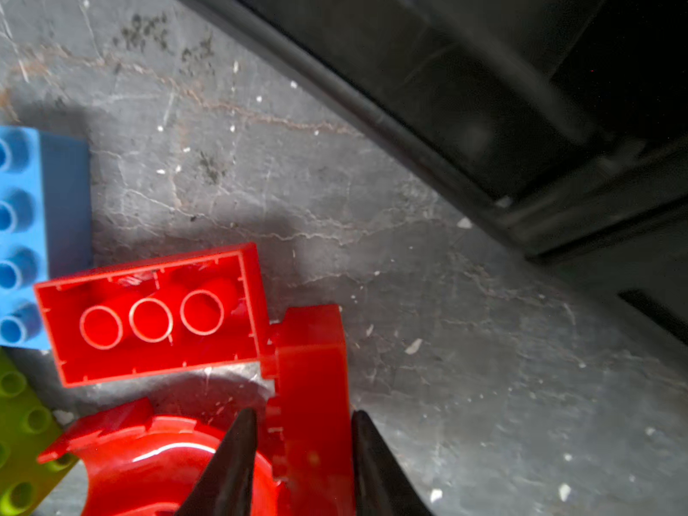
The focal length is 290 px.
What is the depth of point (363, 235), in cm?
10.2
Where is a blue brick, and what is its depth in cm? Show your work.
Pixel: (8, 207)
Edges: (3, 126), (9, 345)
Apparent size = sqrt((9 - 3)**2 + (345 - 126)**2) = 219 px
Actual size ~ 6.1 cm
Depth = focal length * actual size / apparent size = 290 * 6.1 / 219 = 8.1 cm
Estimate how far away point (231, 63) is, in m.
0.094
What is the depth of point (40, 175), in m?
0.085
